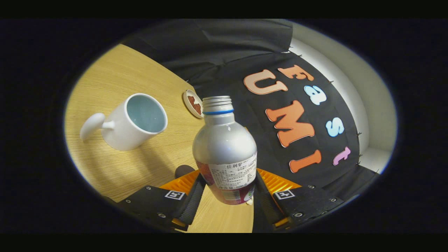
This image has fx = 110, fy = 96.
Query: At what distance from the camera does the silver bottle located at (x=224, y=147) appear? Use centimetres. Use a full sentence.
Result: The distance from the camera to the silver bottle located at (x=224, y=147) is 9.2 cm.
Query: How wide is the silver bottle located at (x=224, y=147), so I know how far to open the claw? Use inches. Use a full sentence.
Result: The width of the silver bottle located at (x=224, y=147) is 2.4 in.
